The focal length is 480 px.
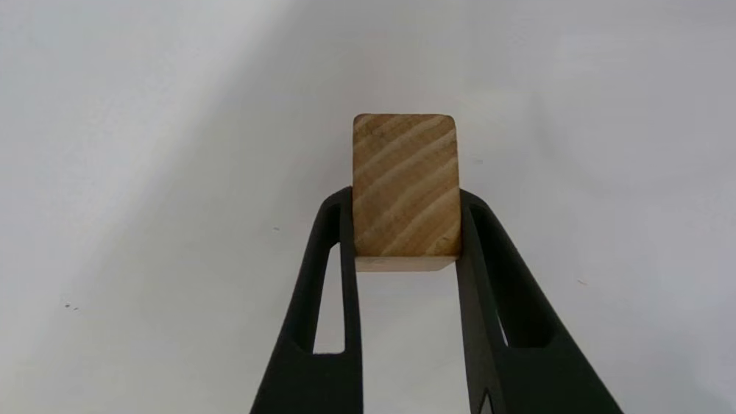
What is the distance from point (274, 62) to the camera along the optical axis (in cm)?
18.3

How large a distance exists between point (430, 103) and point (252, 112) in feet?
0.234

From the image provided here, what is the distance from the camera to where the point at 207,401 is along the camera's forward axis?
0.274m

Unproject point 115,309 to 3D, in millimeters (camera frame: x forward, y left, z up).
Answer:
(240, 129, -52)

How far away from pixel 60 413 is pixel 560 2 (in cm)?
33.9

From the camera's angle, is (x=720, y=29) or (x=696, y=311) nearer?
(x=720, y=29)

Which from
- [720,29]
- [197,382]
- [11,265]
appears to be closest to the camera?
[720,29]

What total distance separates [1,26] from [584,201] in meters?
0.242

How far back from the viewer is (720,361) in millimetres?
261

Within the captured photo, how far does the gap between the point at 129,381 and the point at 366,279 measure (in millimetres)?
153

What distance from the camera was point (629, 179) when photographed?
206 mm

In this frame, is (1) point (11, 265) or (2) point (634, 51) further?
(1) point (11, 265)

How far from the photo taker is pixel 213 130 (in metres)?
0.196

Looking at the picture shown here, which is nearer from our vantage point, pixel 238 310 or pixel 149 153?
pixel 149 153

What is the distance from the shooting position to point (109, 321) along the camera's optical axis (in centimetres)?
24.4

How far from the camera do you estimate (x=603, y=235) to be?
0.220 metres

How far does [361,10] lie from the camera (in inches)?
6.85

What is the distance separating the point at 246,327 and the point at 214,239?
55mm

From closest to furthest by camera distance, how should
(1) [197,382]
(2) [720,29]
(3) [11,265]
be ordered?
(2) [720,29], (3) [11,265], (1) [197,382]

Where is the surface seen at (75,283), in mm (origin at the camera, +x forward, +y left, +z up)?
(233, 144, -38)

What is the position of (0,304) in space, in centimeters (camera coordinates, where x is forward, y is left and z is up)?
(23.9, 18.7, -4.9)

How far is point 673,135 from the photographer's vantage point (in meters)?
0.197

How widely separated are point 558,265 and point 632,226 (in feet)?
0.123
